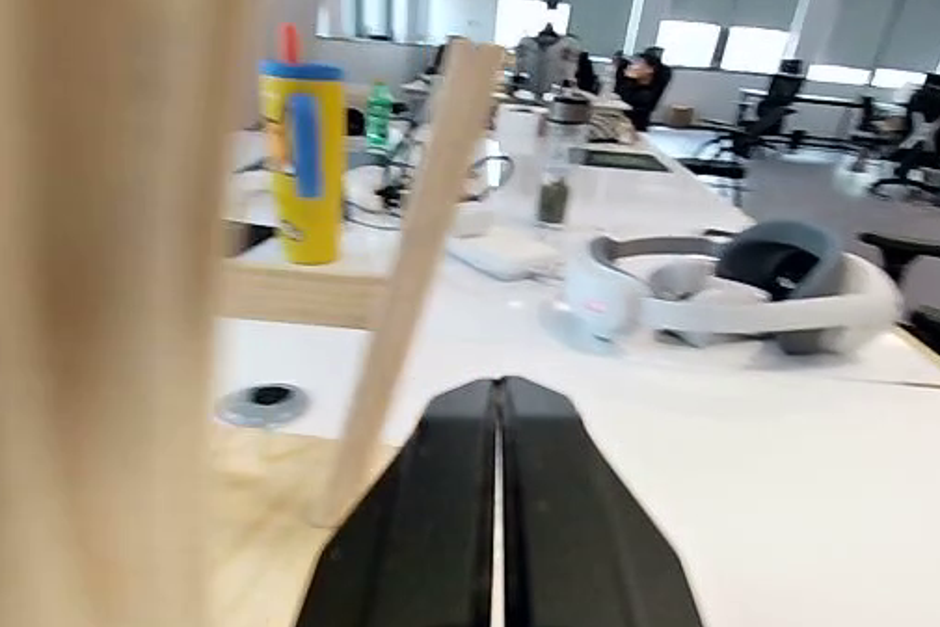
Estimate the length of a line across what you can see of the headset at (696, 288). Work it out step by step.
Actual span ≈ 29.1 cm
Edges: (564, 288), (896, 288)
Span in pixels = 896 - 564 = 332 px
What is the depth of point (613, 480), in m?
0.071
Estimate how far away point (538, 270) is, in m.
0.687
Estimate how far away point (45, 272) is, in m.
0.075
